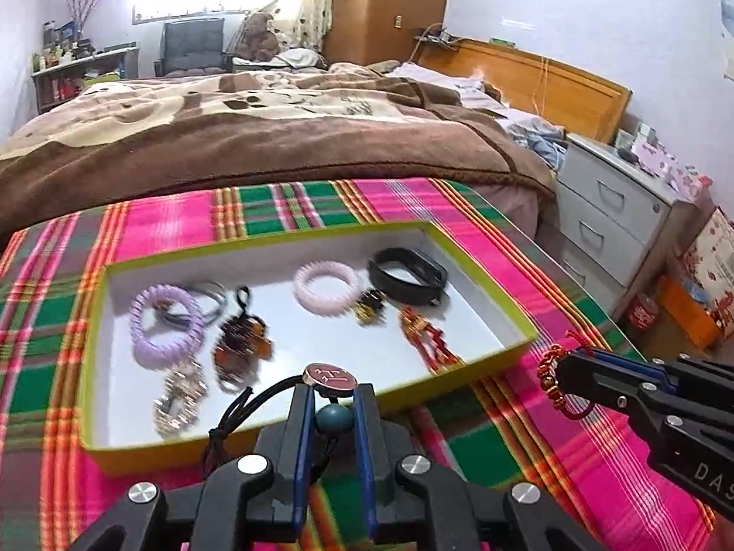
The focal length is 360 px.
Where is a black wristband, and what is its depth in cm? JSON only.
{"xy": [432, 276], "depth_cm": 28.5}
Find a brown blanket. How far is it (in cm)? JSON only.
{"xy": [133, 139], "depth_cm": 61.9}
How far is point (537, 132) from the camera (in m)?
1.09
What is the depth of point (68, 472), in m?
0.14
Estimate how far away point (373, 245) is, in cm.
30.6
